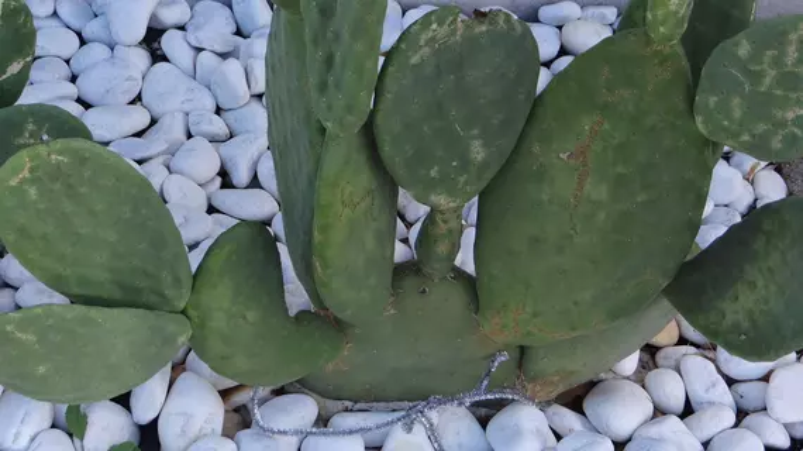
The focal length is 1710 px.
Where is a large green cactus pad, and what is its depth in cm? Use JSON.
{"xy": [593, 196], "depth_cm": 138.6}
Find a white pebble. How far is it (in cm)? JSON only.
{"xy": [173, 92], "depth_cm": 193.1}
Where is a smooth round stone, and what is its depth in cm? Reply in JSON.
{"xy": [365, 420], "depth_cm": 156.0}
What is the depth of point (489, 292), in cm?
146.2
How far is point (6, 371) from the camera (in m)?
1.341
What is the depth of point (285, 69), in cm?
139.0
